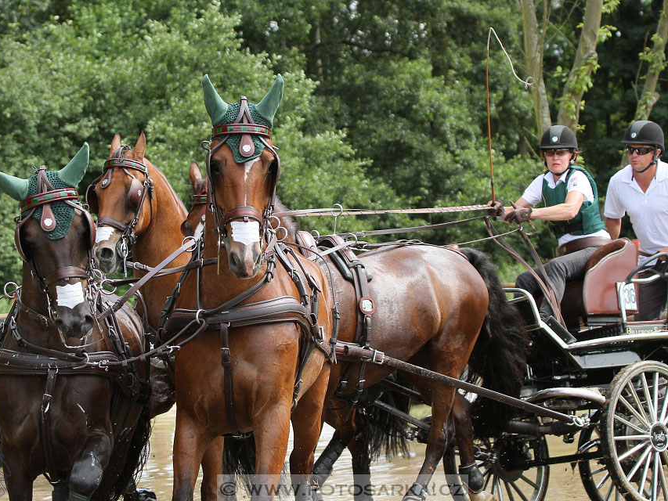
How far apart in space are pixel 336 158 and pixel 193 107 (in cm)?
453

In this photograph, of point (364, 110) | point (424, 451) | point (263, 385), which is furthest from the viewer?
point (364, 110)

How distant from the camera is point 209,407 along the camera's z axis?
7.01 metres

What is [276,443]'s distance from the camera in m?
6.90

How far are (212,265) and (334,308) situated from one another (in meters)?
1.23

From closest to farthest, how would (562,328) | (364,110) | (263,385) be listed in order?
(263,385), (562,328), (364,110)

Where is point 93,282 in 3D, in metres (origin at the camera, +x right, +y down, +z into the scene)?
(-1.11, 0.15, 7.71)

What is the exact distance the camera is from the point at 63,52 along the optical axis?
95.1 ft

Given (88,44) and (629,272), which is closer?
(629,272)

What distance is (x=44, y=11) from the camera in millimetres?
34220

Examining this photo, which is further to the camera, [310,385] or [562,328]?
[562,328]

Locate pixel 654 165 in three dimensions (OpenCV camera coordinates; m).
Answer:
(2.17, -0.57, 11.32)

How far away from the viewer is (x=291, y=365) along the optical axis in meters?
7.18

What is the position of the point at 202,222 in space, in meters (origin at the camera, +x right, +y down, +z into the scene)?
(-0.64, -0.14, 8.16)

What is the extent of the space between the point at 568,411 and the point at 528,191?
1.87 m

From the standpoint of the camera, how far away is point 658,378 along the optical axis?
1047cm

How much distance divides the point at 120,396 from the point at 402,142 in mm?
25694

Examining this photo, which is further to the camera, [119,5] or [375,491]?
[119,5]

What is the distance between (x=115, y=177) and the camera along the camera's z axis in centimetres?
920

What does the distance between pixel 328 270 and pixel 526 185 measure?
2355 centimetres

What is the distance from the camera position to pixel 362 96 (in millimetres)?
35122

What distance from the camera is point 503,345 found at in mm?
10557

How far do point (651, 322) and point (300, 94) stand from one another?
56.8ft
